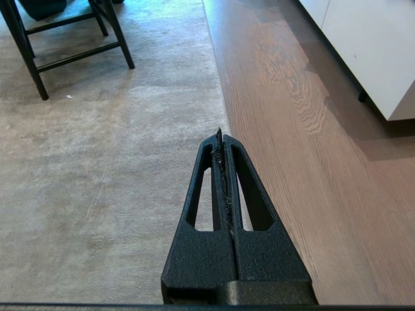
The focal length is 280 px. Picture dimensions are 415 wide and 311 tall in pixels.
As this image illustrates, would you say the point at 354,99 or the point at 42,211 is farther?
the point at 354,99

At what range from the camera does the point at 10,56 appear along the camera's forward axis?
4.563ft

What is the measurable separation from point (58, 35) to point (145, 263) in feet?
4.566

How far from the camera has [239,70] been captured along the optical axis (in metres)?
1.271

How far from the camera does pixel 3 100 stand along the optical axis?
1175 mm

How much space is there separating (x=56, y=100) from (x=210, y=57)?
2.347 feet

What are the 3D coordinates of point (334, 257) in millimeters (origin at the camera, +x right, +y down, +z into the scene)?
(337, 271, 747)

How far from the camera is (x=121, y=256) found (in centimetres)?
74.9

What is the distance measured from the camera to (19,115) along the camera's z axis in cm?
111.4

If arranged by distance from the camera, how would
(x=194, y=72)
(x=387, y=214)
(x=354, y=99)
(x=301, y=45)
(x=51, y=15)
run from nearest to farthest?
1. (x=387, y=214)
2. (x=354, y=99)
3. (x=194, y=72)
4. (x=301, y=45)
5. (x=51, y=15)

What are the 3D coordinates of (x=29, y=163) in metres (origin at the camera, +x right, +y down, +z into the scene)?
(-0.630, 0.028, 0.956)

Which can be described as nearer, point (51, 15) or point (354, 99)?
point (354, 99)

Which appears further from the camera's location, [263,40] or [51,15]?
[51,15]

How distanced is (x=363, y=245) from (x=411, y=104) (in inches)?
17.35

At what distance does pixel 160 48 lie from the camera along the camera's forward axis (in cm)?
139.6

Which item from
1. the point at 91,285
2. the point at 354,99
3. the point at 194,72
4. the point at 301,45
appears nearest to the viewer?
the point at 91,285

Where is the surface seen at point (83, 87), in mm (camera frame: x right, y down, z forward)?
(-553, -302, 1218)

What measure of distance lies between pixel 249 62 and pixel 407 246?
0.933m

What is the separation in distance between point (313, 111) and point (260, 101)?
0.204 meters

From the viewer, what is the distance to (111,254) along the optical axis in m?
0.752

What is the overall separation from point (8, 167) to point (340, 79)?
1.351 meters

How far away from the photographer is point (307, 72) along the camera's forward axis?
125.5cm

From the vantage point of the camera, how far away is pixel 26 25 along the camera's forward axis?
1561 mm
